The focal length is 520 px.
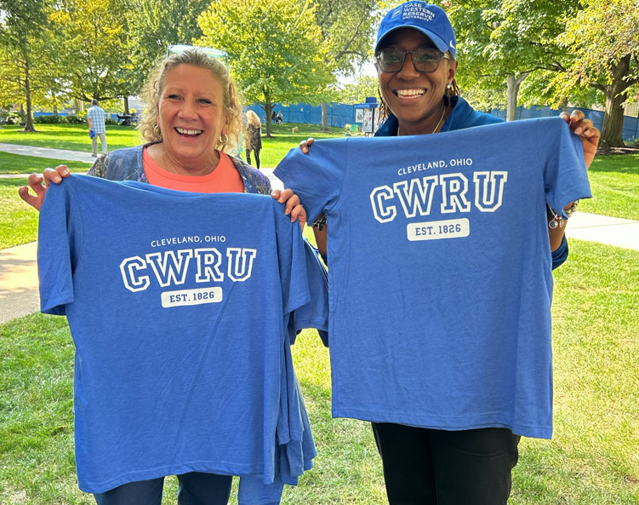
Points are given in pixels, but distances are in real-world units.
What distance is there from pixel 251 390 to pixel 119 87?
162 ft

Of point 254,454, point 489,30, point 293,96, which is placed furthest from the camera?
point 293,96

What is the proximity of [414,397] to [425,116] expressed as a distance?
1.09 metres

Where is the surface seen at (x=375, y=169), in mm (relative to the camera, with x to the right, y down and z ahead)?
(214, -315, 1975)

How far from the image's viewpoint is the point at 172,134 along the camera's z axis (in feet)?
7.11

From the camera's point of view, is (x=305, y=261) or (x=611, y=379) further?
(x=611, y=379)

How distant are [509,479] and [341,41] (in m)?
51.9

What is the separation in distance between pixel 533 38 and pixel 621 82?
225 inches

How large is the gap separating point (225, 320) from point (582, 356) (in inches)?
144

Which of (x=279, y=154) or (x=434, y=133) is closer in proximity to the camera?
(x=434, y=133)

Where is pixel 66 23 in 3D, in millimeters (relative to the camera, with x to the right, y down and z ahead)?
(-20033, -18142, 41000)

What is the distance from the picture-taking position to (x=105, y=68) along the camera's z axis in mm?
44440

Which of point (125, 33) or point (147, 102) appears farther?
point (125, 33)

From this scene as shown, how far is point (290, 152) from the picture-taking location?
207cm

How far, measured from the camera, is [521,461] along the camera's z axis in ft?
10.4

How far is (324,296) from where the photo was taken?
209 cm

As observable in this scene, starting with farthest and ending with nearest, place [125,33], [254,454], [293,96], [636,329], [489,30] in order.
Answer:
[125,33], [293,96], [489,30], [636,329], [254,454]

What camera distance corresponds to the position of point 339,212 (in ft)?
6.59

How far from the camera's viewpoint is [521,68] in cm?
2003

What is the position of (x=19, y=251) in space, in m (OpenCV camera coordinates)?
(-4.15, -0.01, 7.17)

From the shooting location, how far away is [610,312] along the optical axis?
17.7 ft

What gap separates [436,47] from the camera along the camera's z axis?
1.97 meters

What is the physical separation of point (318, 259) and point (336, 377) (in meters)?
0.48
